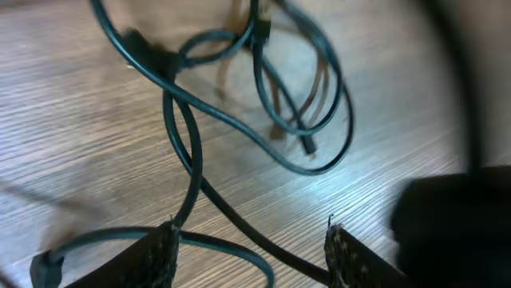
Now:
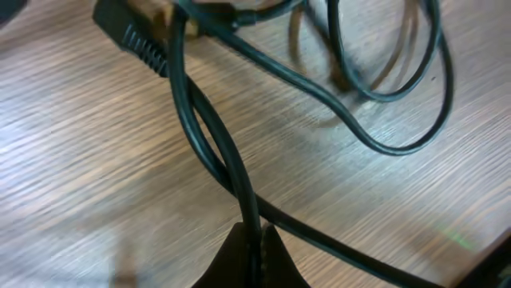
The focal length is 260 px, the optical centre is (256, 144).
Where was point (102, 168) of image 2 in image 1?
[54, 148]
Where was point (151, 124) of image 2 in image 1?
[102, 119]
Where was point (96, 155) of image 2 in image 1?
[51, 137]
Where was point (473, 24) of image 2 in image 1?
[375, 84]
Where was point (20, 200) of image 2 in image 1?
out of view
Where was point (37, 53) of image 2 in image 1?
[20, 52]
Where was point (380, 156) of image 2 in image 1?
[298, 177]
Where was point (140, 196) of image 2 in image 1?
[82, 177]
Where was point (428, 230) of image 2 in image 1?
hidden
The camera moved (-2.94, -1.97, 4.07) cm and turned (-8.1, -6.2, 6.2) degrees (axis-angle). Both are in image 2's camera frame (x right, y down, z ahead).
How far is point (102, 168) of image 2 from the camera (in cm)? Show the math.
In image 1: (54, 148)
Lens distortion: small
With the camera's turn undone = (54, 148) rotated by (8.1, 6.2, -6.2) degrees = (95, 131)
Parallax in y = 131 − 168 = -37 px
Pixels from centre = 131 − 144 = -13 px
Depth = (focal length × move down − pixels from centre × move ahead) ÷ parallax = (260 × (-1.97) − (-13) × 4.07) ÷ (-37) = (-512.2 − (-52.91)) ÷ (-37) = -459.29 ÷ (-37) = 12.4 cm
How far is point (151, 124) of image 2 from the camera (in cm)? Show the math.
In image 1: (102, 119)
Lens distortion: small
With the camera's turn undone = (102, 119) rotated by (8.1, 6.2, -6.2) degrees = (132, 99)
Parallax in y = 99 − 124 = -25 px
Pixels from centre = 99 − 144 = -45 px
Depth = (focal length × move down − pixels from centre × move ahead) ÷ parallax = (260 × (-1.97) − (-45) × 4.07) ÷ (-25) = (-512.2 − (-183.15)) ÷ (-25) = -329.05 ÷ (-25) = 13.2 cm
